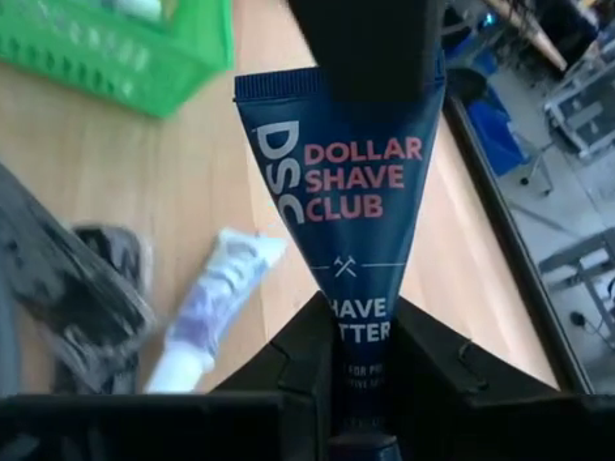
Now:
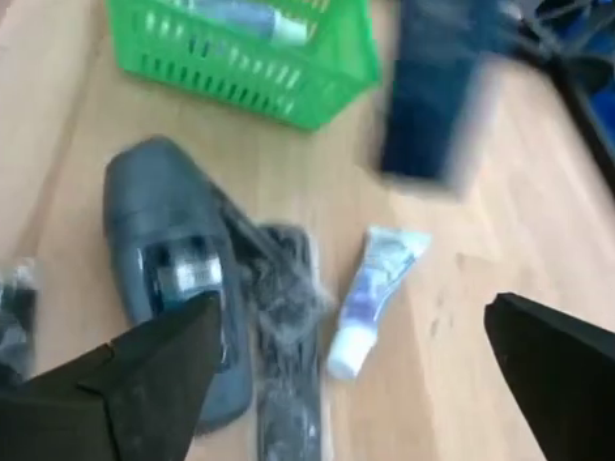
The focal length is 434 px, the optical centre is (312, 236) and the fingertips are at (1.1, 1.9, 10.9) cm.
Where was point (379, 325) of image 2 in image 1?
[219, 344]
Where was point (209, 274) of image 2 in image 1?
out of view
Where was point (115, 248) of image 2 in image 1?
out of view
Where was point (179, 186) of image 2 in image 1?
out of view
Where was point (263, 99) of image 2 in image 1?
[95, 76]
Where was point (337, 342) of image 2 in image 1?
[160, 369]
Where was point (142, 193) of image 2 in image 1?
out of view
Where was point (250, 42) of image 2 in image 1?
[82, 8]
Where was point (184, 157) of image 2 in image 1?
out of view
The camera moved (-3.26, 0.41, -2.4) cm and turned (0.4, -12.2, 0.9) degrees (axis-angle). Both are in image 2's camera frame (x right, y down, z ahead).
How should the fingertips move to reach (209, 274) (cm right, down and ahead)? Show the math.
Match in image 1: out of view, so can't triangulate
Estimated depth: about 16.1 cm
Right of the camera = (x - centre x) * depth / focal length = (209 - 312) * 16.1 / 434 = -3.8 cm
Down from the camera = (y - centre y) * depth / focal length = (274 - 236) * 16.1 / 434 = 1.4 cm
From the fingertips = (right, down, depth) - fingertips = (-3.8, 1.4, 16.1) - (1.1, 1.9, 10.9) = (-4.9, -0.5, 5.2) cm
Between the fingers? no
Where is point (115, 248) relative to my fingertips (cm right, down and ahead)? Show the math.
Match in image 1: out of view, so can't triangulate
Estimated depth: about 15.4 cm
Right of the camera = (x - centre x) * depth / focal length = (115 - 312) * 15.4 / 434 = -7.0 cm
Down from the camera = (y - centre y) * depth / focal length = (248 - 236) * 15.4 / 434 = 0.4 cm
From the fingertips = (right, down, depth) - fingertips = (-7.0, 0.4, 15.4) - (1.1, 1.9, 10.9) = (-8.1, -1.5, 4.5) cm
Between the fingers? no
